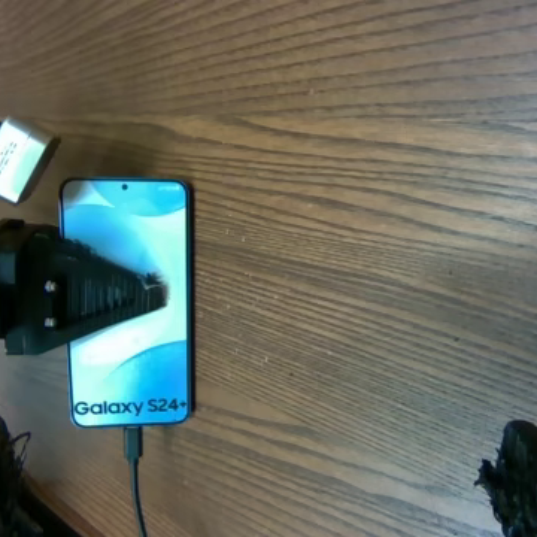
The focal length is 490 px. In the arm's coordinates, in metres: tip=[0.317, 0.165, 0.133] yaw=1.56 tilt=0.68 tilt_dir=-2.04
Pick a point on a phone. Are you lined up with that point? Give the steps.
Phone: pixel (126, 215)
Where the gripper would land, going straight down: (459, 310)
Error right in the image ~ -0.186 m
Error up in the image ~ 0.036 m
Image right, in the arm's axes = (cos(yaw), sin(yaw)) = (cos(1.56), sin(1.56)) = (0.011, 1.000)
Image up, in the arm's axes = (-sin(yaw), cos(yaw)) = (-1.000, 0.011)
Move = error right * image right + error up * image up = -0.186 * (0.011, 1.000) + 0.036 * (-1.000, 0.011) = (-0.038, -0.186) m
Goal = tip + move = (0.317, 0.165) + (-0.038, -0.186) = (0.279, -0.021) m
Distance to move = sqrt((-0.038)**2 + (-0.186)**2) = 0.190 m
Lined up (within 0.02 m)? 0.190 >= 0.02, so no
